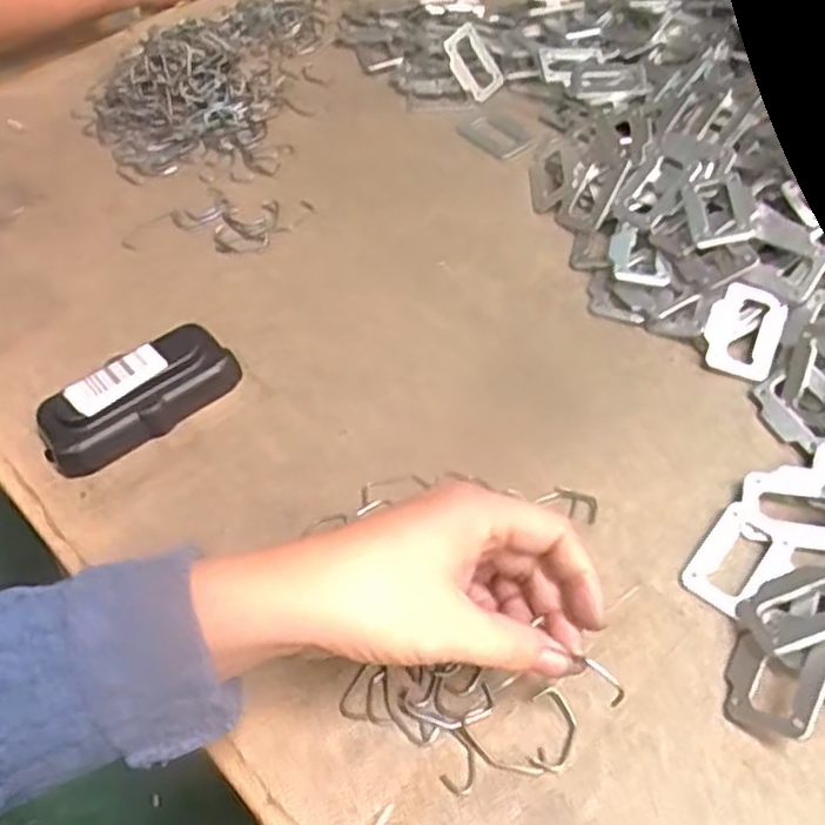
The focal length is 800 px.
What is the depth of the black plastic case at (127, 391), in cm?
44.2
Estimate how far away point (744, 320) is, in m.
0.449
